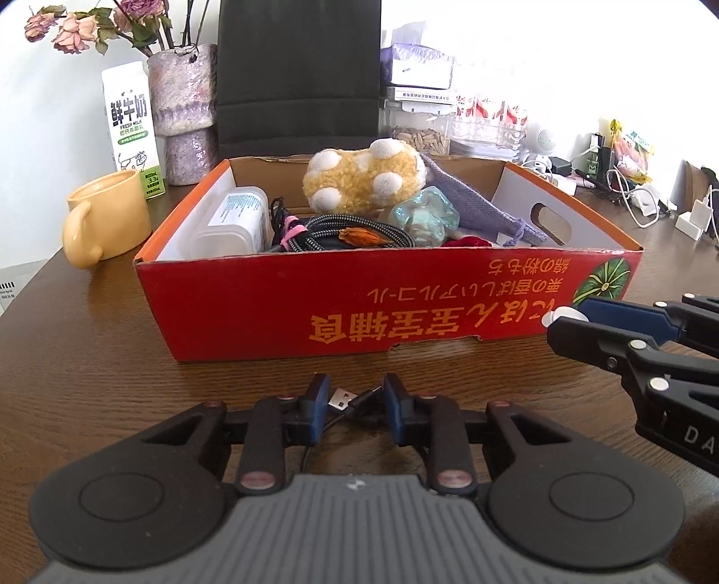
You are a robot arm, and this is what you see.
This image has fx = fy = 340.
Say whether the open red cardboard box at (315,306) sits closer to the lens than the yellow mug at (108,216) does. Yes
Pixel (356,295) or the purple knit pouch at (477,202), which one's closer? Pixel (356,295)
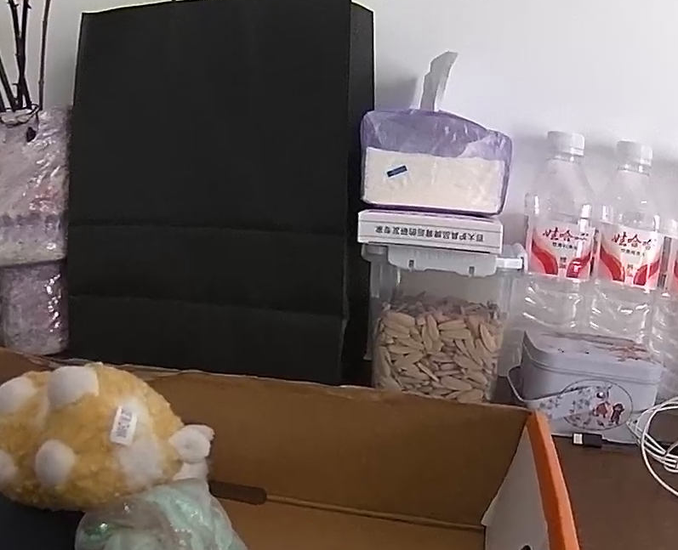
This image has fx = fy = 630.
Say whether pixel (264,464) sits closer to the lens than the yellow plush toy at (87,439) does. No
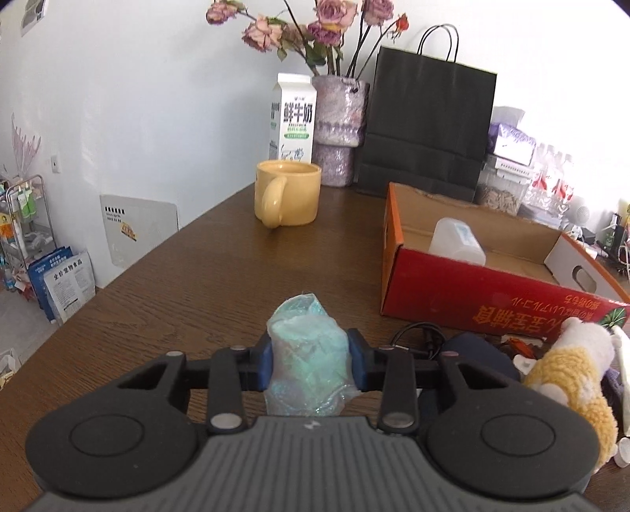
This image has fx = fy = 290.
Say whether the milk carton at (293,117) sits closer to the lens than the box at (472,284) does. No
